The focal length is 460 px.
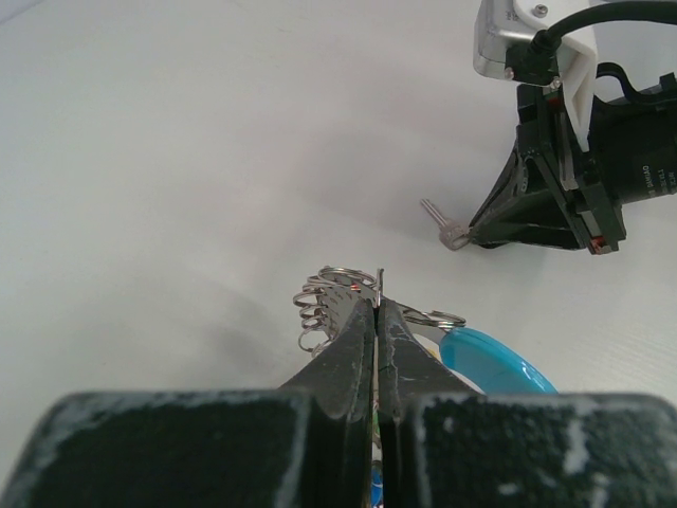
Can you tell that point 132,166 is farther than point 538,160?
Yes

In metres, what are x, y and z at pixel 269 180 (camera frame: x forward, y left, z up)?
(0.375, 0.055, 0.059)

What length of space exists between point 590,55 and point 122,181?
34.1cm

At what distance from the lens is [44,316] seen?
0.315m

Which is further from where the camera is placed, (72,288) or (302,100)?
(302,100)

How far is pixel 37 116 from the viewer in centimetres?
42.6

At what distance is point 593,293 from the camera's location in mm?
306

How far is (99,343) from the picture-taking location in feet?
0.992

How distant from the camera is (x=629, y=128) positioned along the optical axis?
0.698ft

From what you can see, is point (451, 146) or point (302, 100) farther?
point (302, 100)

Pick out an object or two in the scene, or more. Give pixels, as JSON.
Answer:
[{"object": "keyring", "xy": [331, 300]}]

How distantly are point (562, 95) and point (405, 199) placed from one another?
17.0 cm

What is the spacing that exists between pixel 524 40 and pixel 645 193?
0.107m

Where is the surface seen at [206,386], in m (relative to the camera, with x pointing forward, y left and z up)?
(0.283, 0.079, -0.080)

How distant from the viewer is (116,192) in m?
0.373

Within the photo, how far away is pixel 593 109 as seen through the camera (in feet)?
0.739

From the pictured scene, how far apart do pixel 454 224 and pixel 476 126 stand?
4.66 inches

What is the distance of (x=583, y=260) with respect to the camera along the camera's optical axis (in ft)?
1.052
